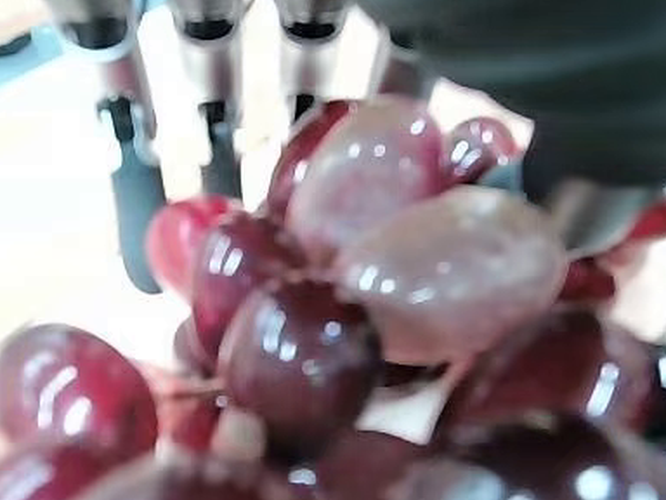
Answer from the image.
Estimate the camera's range to pixel (557, 252). No need to be exact.
4 in

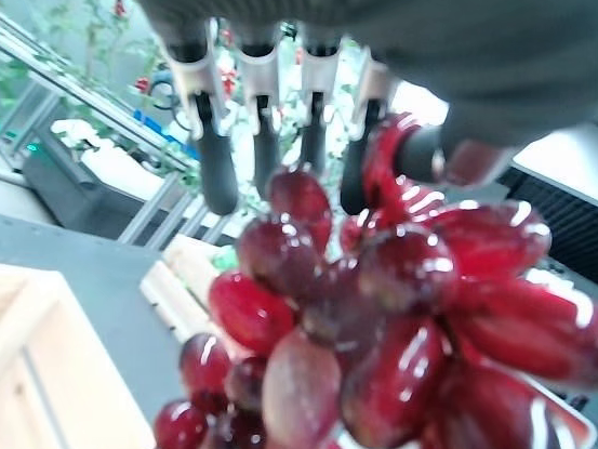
Estimate the camera's range to pixel (389, 148). No need to be exact.
4 in

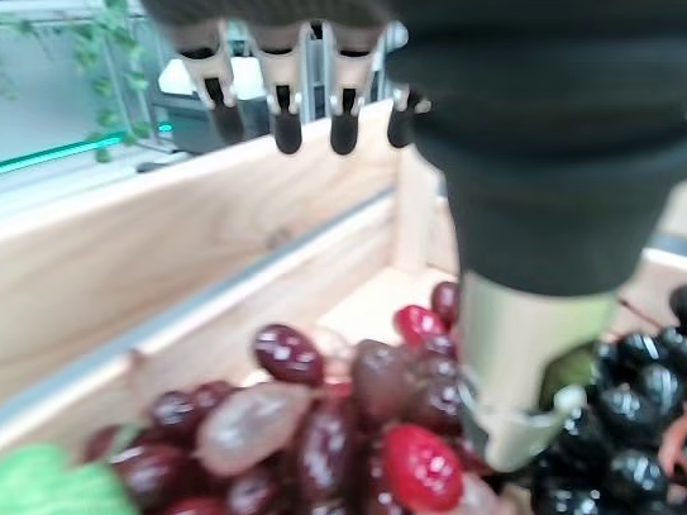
Estimate the camera's range to pixel (405, 492). No need to be exact.
4 in

